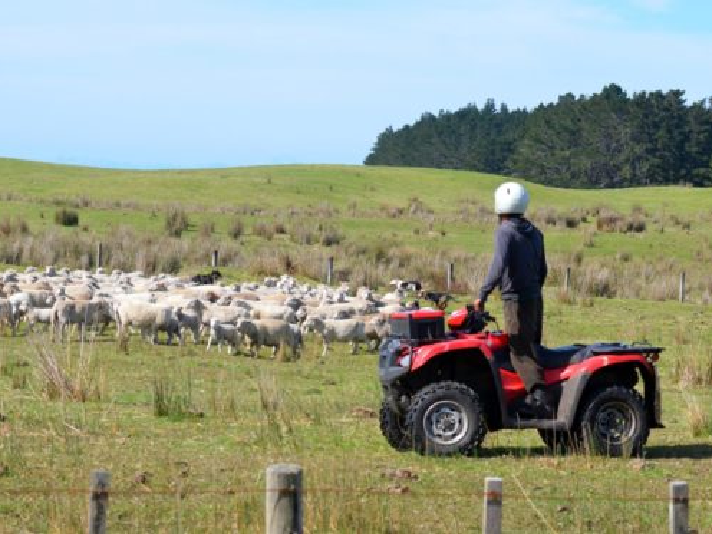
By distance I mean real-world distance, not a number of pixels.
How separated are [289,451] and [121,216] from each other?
41.4 meters

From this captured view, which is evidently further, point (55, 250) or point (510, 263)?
point (55, 250)

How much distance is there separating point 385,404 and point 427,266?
2990 cm

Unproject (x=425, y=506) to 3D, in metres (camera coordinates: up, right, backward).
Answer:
(-1.82, 0.53, -10.83)

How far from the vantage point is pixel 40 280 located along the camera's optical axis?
30.5 m

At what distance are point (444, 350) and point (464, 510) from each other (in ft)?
7.16

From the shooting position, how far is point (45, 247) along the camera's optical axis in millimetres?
43006

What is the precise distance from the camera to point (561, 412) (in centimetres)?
1286

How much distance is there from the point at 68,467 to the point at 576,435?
15.1 feet

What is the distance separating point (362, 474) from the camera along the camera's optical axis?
1190 centimetres

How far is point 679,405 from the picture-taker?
18400mm

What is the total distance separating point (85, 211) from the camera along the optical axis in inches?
2100

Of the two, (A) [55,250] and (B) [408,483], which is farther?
(A) [55,250]

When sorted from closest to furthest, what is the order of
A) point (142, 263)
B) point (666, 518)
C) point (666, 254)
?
point (666, 518) → point (142, 263) → point (666, 254)

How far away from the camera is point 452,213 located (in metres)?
74.9

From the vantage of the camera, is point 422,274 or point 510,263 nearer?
point 510,263

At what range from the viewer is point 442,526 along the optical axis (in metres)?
10.3

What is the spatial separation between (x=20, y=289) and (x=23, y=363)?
27.0ft

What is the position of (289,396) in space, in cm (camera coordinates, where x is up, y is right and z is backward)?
(-155, -80, -1694)

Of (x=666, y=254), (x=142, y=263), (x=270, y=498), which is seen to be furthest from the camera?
(x=666, y=254)

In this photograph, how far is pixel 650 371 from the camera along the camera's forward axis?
13175 mm

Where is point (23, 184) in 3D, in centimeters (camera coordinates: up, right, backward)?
(448, -1802, -7678)

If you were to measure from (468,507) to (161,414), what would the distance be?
5.07m
